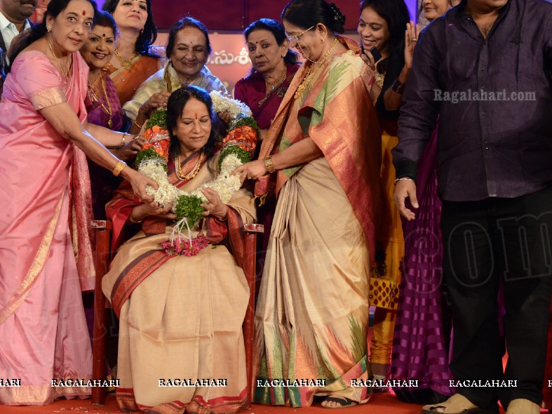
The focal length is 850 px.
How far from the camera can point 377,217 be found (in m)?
4.17

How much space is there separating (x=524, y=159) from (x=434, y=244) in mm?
736

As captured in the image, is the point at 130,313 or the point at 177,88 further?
the point at 177,88

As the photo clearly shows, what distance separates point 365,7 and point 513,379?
201 cm

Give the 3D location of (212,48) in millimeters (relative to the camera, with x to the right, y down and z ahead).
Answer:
(-640, -1605, 8565)

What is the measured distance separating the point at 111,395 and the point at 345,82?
1.88 m

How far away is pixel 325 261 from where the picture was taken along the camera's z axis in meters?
4.02

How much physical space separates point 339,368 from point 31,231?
5.12 ft

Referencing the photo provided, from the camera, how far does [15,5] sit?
5.12 metres

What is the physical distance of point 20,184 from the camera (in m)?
3.90

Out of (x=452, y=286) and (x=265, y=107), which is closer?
(x=452, y=286)

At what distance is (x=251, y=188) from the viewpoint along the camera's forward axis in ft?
13.6

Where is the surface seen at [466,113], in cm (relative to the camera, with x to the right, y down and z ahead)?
(80, -39, 360)

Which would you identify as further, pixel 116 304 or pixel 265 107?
pixel 265 107

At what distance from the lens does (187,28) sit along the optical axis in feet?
15.3

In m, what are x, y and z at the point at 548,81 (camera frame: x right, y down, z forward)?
(1.14, -0.53, 3.59)

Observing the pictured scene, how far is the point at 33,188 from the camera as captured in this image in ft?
12.9

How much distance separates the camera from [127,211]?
3974mm

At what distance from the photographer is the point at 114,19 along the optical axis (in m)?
4.95

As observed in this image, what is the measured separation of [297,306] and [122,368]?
87 cm

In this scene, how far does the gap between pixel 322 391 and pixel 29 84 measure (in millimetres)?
1963
